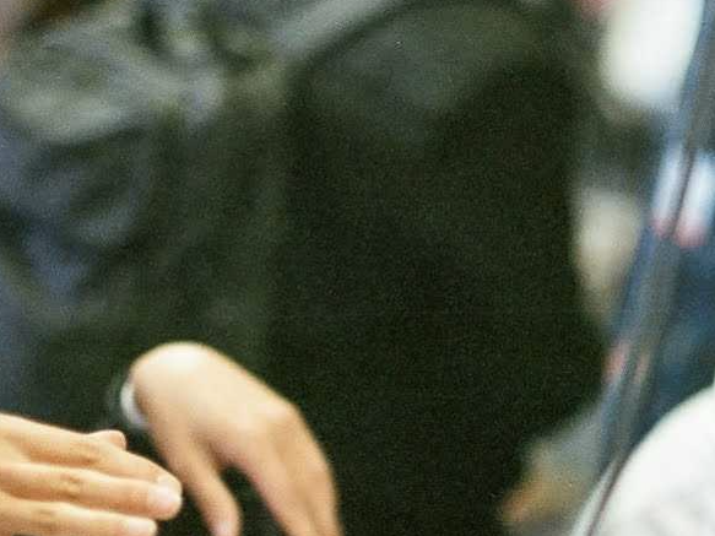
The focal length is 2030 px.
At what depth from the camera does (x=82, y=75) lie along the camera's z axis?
205 cm

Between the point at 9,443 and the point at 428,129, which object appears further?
the point at 428,129

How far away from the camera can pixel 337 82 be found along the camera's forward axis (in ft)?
7.32

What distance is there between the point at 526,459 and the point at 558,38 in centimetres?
50

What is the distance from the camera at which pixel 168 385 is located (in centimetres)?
207

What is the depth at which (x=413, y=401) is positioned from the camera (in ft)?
7.52

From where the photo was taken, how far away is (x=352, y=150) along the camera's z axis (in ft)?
7.32

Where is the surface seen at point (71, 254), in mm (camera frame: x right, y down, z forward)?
(-285, -13, 2063)

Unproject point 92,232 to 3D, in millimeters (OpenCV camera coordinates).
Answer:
(-266, -35, 2075)

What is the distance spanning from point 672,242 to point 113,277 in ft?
2.06

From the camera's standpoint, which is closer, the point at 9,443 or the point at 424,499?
the point at 9,443

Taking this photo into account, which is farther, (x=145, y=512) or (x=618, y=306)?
(x=618, y=306)

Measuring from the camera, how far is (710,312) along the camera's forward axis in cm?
248

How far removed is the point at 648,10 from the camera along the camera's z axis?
2425 mm

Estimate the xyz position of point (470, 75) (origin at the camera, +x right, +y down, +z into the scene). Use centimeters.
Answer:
(13, -22, 231)

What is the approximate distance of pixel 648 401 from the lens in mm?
2507

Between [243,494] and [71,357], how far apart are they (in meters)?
0.23

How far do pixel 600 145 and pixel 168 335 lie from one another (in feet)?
2.00

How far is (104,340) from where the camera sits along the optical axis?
2067mm

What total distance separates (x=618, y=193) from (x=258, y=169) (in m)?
0.48

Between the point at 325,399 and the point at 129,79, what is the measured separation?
41 cm
